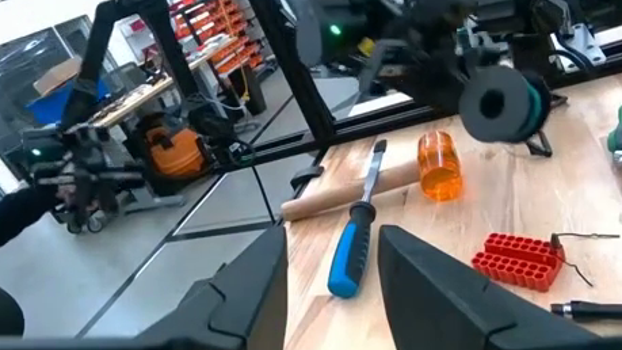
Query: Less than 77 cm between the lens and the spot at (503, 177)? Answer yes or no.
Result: yes
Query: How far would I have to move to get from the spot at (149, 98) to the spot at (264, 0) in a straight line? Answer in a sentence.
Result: The segment joining the spot at (149, 98) and the spot at (264, 0) has a length of 269.0 cm.
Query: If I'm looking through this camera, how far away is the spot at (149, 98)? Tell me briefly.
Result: The depth of the spot at (149, 98) is 315.4 cm.
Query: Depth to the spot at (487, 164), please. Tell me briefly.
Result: The spot at (487, 164) sits 56.3 cm from the camera.
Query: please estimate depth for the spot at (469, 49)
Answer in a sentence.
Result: The estimated depth of the spot at (469, 49) from the camera is 44.9 cm.
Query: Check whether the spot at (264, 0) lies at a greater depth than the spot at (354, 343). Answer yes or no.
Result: yes
